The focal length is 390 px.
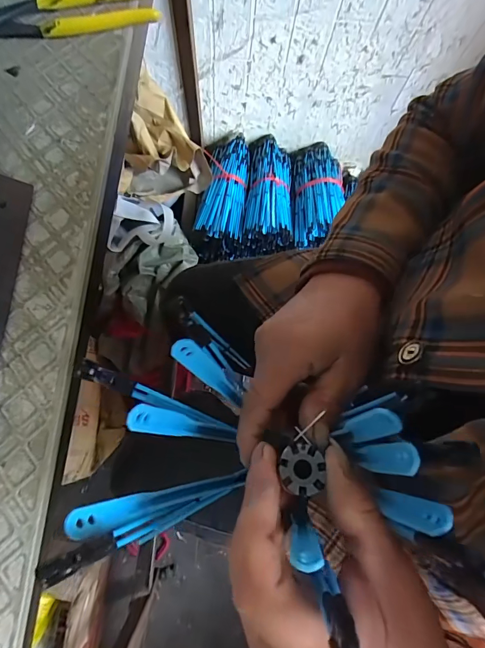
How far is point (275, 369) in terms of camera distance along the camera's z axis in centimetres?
22.3

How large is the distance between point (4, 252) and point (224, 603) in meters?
0.95

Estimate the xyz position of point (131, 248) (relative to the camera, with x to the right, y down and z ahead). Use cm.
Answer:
(-25.5, -17.5, 85.9)

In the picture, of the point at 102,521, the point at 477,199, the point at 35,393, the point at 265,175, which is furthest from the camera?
the point at 265,175

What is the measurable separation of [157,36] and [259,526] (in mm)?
879

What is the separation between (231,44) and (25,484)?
2.741 ft

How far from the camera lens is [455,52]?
0.71 m

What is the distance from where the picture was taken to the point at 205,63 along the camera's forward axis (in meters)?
0.77

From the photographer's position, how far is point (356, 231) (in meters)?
0.27

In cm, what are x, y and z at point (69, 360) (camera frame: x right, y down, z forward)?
(-12.3, 2.4, 27.2)

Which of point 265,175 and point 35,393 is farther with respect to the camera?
point 265,175

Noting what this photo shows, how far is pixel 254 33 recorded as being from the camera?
706 mm

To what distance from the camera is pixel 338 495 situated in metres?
0.18

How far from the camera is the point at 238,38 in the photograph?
716 mm

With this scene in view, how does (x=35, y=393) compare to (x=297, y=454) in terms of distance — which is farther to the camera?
(x=35, y=393)

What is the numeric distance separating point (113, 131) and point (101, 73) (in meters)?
0.06

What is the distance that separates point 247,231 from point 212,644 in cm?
91.7

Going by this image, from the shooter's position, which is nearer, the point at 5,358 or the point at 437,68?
the point at 5,358

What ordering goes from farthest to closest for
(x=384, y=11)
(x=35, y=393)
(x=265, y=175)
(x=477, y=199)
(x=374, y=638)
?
(x=265, y=175), (x=384, y=11), (x=35, y=393), (x=477, y=199), (x=374, y=638)

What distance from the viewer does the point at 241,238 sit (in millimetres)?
916

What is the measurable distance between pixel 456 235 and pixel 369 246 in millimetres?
52

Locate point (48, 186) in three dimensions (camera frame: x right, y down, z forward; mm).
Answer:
(-157, -112, 296)

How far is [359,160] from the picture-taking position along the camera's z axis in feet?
3.46
